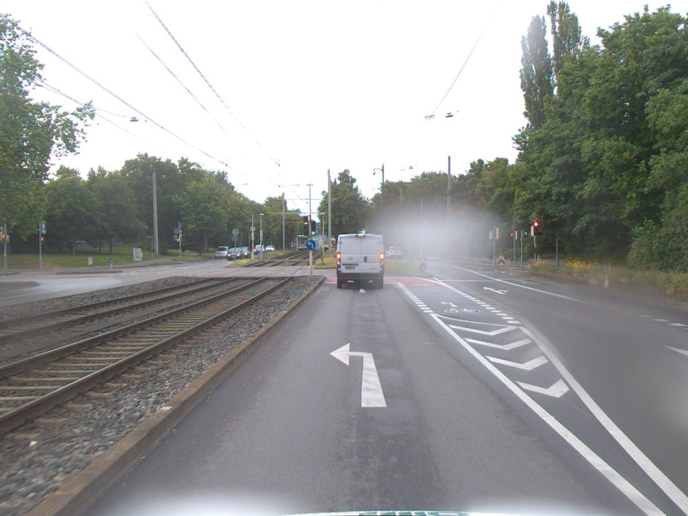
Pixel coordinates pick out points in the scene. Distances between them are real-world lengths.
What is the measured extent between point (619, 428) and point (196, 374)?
15.3 feet

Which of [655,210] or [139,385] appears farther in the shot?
[655,210]

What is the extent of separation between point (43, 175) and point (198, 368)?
118 ft

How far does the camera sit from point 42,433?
6823 millimetres

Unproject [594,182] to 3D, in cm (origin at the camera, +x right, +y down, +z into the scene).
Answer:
(1244, -356, 3399)

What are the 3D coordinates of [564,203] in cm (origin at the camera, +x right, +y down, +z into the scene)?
(1186, -280, 3676)

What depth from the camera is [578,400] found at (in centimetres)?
722

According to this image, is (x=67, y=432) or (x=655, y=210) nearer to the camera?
(x=67, y=432)

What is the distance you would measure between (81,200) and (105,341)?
67.2 m

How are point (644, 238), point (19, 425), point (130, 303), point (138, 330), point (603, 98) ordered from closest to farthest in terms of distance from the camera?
point (19, 425), point (138, 330), point (130, 303), point (644, 238), point (603, 98)

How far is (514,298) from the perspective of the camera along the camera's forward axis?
2318 centimetres

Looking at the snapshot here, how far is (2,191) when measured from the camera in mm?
38501

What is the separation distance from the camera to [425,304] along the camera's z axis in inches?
813

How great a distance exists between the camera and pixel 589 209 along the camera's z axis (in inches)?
1405

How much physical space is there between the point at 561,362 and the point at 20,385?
7484mm

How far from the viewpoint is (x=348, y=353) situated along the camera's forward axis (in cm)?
1079

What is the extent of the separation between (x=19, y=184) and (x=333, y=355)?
3385 centimetres

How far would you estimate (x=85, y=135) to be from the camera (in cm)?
4216

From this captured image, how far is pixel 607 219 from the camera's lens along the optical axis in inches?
1372

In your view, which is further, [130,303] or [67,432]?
[130,303]

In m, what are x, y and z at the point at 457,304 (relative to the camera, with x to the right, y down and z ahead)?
(3.39, 1.33, 20.54)

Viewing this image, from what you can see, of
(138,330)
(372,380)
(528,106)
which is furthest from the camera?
(528,106)

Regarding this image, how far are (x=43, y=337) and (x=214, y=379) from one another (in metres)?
8.12
